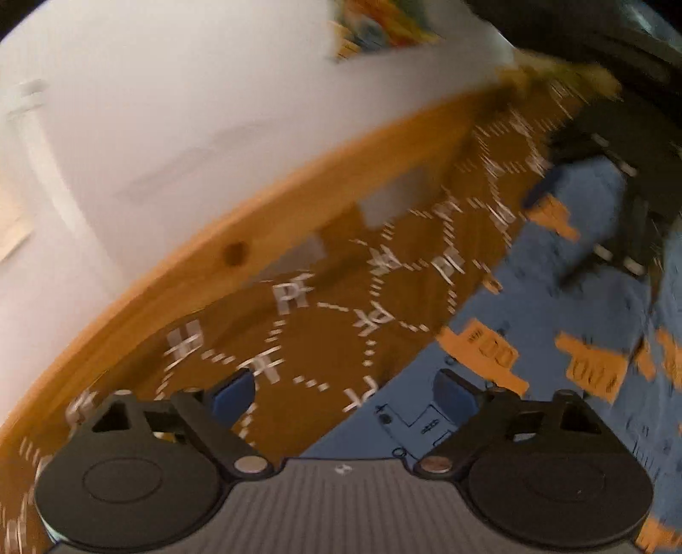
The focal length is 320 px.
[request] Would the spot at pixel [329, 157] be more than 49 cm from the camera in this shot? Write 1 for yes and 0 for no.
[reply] 0
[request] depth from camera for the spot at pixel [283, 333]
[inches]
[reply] ~10.5 in
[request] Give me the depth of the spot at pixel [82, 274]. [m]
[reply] ~0.258 m
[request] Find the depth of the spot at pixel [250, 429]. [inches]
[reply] ~8.4 in
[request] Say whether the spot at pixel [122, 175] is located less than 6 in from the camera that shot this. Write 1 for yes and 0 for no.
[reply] 0
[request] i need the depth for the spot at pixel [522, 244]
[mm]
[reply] ~286 mm
